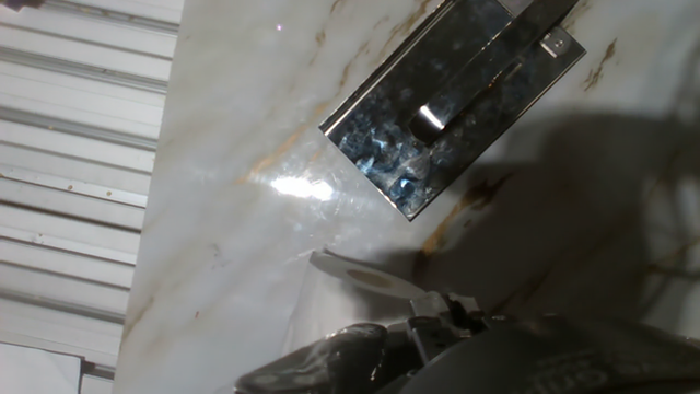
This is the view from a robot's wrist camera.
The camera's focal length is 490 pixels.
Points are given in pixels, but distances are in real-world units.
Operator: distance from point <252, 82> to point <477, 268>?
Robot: 226 millimeters.
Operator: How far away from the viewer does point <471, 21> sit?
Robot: 372 millimeters.
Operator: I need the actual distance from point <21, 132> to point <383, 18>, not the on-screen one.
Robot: 296 millimeters.
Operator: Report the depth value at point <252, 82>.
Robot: 383 millimeters.
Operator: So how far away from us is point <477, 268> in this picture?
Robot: 384 millimeters.
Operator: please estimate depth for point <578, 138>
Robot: 380 millimeters.
